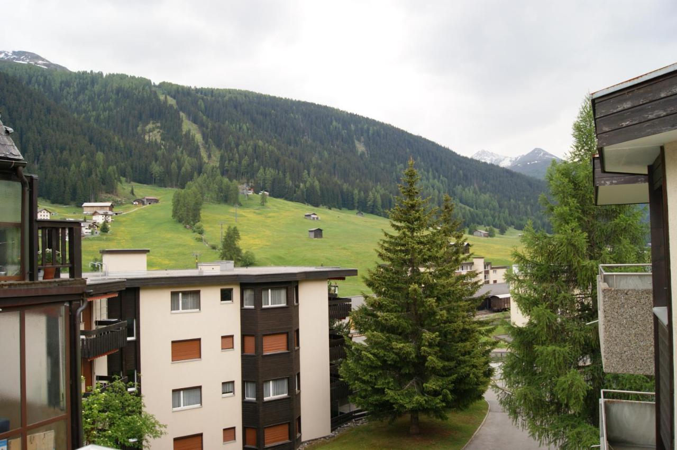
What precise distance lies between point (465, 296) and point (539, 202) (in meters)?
9.84

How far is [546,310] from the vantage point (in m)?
19.5

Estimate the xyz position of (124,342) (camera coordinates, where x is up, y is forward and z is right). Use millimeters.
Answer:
(-4810, 21266, -8745)

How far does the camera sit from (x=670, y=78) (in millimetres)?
4539

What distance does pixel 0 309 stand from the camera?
7863 millimetres

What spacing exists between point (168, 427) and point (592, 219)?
21.6 metres

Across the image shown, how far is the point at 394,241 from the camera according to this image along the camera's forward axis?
2880cm

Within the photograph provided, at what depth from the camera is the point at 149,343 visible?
2553 centimetres

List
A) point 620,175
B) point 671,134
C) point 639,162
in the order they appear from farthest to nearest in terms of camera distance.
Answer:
point 620,175 → point 639,162 → point 671,134

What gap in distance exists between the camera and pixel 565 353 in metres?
18.7

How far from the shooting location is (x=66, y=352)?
9188 mm

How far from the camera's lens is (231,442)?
27531 millimetres

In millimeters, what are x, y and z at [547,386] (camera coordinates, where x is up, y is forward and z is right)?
(-6173, 19875, 7991)

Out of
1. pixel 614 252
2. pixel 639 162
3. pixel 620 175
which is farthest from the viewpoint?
pixel 614 252

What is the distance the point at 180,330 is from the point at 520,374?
1631cm

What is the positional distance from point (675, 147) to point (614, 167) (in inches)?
54.3

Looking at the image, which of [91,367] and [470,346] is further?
[470,346]

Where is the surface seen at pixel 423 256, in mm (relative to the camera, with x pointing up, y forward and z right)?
(-1709, 28250, 4638)

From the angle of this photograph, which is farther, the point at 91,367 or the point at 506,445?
the point at 506,445

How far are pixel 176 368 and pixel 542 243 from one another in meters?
18.3

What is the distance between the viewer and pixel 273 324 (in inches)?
1099

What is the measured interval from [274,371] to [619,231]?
706 inches

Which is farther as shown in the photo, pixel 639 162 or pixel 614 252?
pixel 614 252
